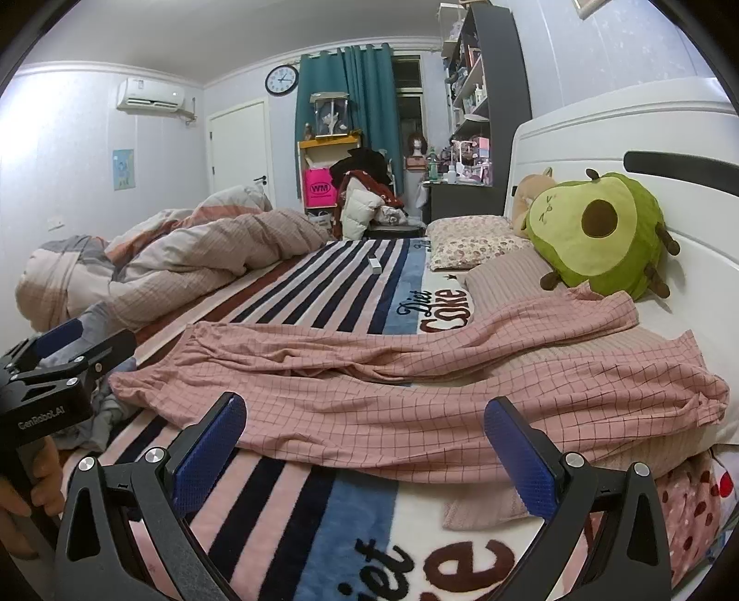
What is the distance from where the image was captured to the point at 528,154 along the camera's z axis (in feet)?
3.151

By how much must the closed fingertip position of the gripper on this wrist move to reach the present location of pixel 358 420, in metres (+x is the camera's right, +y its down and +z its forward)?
(-0.006, 0.093, 0.206)

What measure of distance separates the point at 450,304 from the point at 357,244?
2.441ft

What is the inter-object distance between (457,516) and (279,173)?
344.5 cm

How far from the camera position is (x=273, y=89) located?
2.425 meters

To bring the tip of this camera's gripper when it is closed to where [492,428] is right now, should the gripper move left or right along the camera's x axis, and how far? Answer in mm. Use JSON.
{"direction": "right", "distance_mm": 52}

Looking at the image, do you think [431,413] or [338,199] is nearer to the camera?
[431,413]

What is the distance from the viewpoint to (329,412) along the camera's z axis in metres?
0.359

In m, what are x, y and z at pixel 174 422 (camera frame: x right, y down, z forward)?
(-0.267, 0.152, 0.318)

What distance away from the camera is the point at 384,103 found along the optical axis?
232.2 cm

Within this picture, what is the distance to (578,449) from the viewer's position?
180 millimetres

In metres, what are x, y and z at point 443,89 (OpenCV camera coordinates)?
(0.849, -2.378, 2.218)

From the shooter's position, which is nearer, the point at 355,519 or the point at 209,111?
the point at 355,519

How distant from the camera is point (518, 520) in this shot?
18.9 cm

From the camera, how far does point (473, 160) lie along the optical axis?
186.6 cm

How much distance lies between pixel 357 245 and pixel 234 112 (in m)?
2.994

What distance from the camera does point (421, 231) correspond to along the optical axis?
6.518ft

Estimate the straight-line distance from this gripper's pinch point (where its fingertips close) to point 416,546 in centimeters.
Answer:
18.9

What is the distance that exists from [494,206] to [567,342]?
1.245 m

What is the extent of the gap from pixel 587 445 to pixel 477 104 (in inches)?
72.55

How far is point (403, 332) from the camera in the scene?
0.561m

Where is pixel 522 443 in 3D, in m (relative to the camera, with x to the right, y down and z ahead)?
(0.054, 0.043, 0.078)

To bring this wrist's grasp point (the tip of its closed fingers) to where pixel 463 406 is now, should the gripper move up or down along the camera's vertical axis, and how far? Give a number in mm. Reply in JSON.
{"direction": "down", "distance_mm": 57}

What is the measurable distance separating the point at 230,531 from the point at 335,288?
0.688m

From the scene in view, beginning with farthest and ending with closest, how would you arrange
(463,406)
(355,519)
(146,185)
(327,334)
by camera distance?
(146,185) → (327,334) → (463,406) → (355,519)

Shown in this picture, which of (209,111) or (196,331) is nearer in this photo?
(196,331)

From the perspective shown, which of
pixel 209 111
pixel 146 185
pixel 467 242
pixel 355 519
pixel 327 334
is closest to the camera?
pixel 355 519
